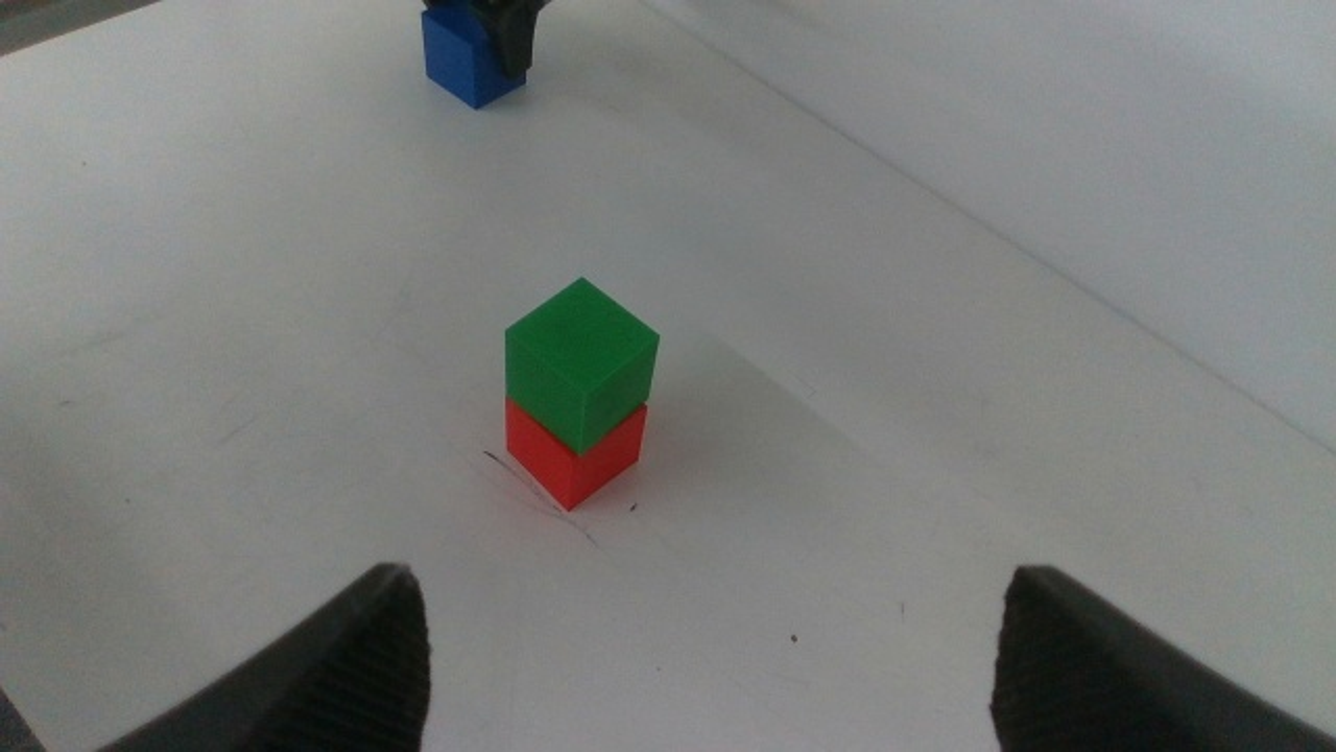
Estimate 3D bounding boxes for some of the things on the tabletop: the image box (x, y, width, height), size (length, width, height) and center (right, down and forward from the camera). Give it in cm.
red cube: [505, 397, 142, 115]; [6.8, 3.7, 4.5]; [-4.9, 4.4, 47.2] cm

